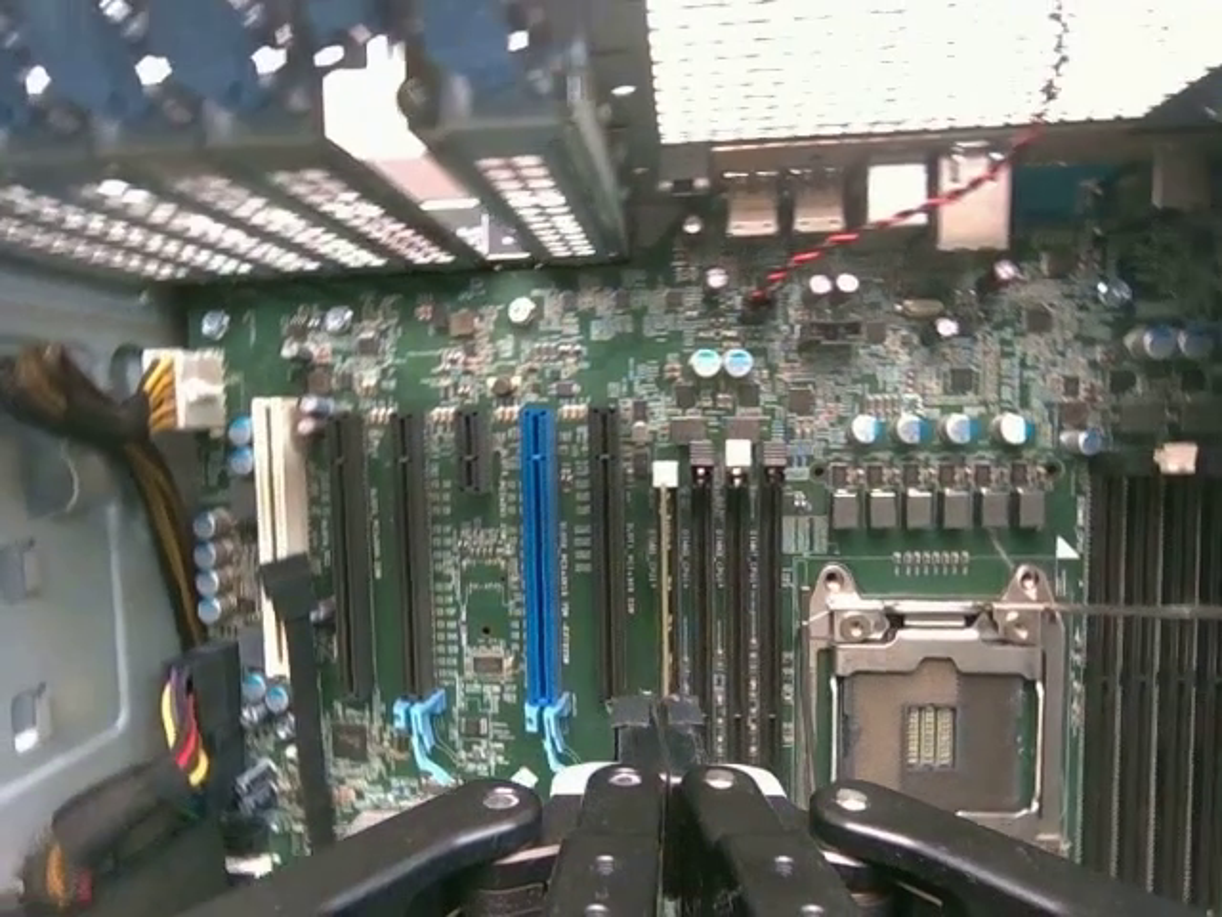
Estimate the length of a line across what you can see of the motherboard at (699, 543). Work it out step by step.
True size ≈ 27.0 cm
Endpoints: (201, 548), (1085, 540)
Size in pixels = √((1085 - 201)² + (548 - 540)²) = 884 px
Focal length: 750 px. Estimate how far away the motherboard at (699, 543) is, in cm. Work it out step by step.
Distance from the camera = focal length · true size / size in pixels = 750 · 27.0 / 884 = 22.9 cm
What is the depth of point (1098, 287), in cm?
21.3
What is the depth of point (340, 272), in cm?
22.9
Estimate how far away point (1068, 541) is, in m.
0.218
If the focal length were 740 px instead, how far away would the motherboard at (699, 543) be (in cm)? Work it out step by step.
Distance from the camera = focal length · true size / size in pixels = 740 · 27.0 / 884 = 22.6 cm
